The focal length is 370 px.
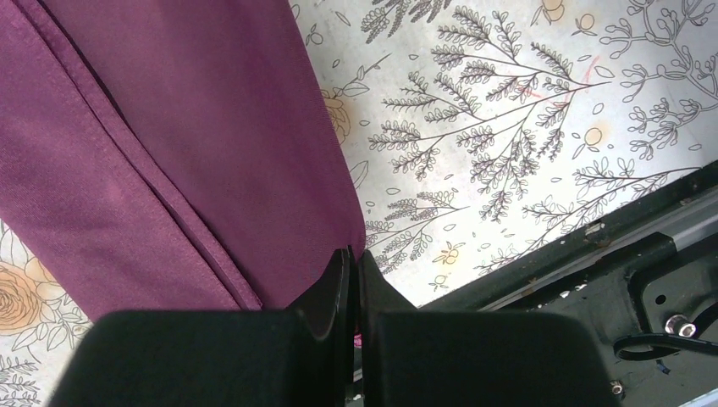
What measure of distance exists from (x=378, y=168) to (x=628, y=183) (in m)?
0.136

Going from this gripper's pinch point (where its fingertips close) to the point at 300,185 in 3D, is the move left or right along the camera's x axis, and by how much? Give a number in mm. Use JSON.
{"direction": "left", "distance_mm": 26}

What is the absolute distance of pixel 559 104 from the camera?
180 millimetres

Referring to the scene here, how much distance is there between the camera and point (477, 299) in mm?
213

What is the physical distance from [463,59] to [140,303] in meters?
0.201

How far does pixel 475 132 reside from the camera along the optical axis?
7.11 inches

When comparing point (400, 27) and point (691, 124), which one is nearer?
point (400, 27)

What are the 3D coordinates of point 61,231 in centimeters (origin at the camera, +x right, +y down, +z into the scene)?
(-14.3, 1.1, 17.1)

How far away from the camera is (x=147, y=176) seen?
0.554 ft

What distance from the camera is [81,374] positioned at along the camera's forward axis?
0.101ft

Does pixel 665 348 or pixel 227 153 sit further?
pixel 665 348

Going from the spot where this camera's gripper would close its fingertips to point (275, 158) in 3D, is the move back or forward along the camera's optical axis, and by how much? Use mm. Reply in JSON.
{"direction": "forward", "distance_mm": 20}

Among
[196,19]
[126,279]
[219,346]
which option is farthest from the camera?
[126,279]

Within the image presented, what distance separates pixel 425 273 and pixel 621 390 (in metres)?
0.153

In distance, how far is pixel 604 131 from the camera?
0.185 meters

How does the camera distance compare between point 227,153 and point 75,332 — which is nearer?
point 227,153

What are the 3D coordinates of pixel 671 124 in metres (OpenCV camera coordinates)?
(0.161, -0.043, 0.187)

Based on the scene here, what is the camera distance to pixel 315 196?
0.171m

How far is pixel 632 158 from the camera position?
0.191 meters

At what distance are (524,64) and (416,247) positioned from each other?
10.4 centimetres

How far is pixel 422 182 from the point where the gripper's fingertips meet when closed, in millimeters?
58

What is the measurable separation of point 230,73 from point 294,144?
0.041m

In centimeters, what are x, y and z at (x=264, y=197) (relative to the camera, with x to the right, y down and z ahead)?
(-4.6, -0.5, 17.5)

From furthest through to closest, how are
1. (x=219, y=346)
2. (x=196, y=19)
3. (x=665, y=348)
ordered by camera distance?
1. (x=665, y=348)
2. (x=196, y=19)
3. (x=219, y=346)

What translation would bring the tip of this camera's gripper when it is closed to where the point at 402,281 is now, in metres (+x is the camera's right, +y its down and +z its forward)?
(0.025, 0.022, 0.051)

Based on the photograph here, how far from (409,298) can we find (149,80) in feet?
0.547

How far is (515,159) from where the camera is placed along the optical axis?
18.6cm
